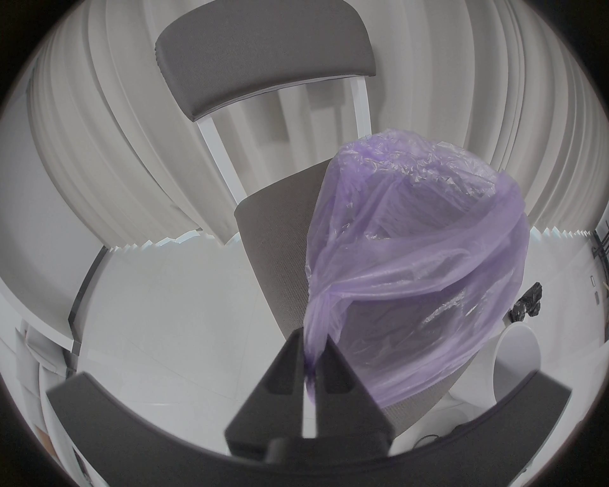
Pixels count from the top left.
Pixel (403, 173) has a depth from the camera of 21 cm.
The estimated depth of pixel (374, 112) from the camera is 39 cm.
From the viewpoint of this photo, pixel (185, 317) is 63 cm away.
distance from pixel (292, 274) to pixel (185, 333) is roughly 76 cm
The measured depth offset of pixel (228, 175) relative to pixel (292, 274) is 11 cm.
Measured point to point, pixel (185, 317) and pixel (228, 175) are 72 cm apart.
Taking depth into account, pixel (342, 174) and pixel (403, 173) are 10 cm apart.
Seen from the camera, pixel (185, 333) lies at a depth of 58 cm.
